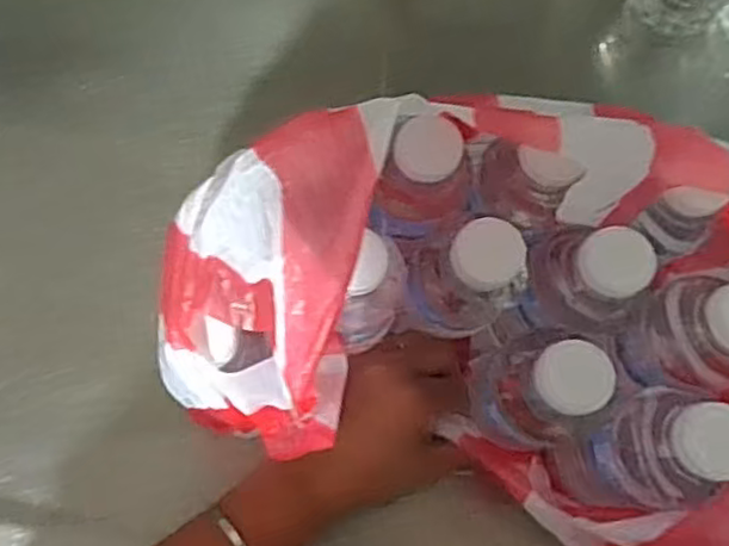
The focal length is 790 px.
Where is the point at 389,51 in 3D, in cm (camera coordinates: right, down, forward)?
(2.0, -20.8, 72.6)

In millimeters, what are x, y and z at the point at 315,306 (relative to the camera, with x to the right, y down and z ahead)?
(-20, 12, 303)

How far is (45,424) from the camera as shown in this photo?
1.621 ft

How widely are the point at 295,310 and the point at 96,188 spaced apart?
323 millimetres

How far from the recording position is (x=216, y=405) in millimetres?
355

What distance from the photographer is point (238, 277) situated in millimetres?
305

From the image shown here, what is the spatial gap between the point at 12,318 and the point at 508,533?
347 millimetres

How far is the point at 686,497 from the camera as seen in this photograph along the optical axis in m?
0.39

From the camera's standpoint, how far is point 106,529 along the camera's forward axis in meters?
0.48

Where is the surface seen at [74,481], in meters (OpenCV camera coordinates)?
(-0.183, 0.129, 0.484)

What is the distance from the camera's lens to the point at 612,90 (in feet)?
2.09

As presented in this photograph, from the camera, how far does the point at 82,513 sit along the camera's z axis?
47.7cm

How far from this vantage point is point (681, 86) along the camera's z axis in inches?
24.54

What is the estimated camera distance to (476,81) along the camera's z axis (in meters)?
0.74

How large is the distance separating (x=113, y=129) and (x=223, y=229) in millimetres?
322
